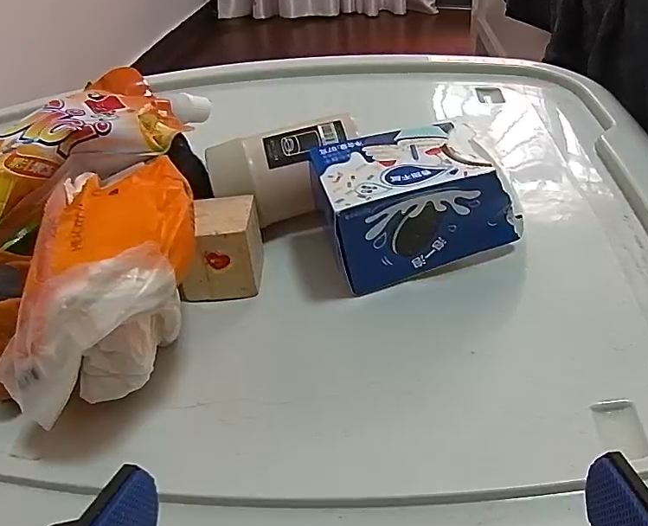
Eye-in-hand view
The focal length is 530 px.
What distance separates the point at (292,519) from the camera?
5.9 in
Which is nearest the camera out of the point at (203,356) and the point at (609,514)?
the point at (609,514)
Which is farther away in this picture, the point at (426,429) or the point at (516,94)?
the point at (516,94)
Where along the depth axis is the point at (593,6), counting from the camera?
16.5 in
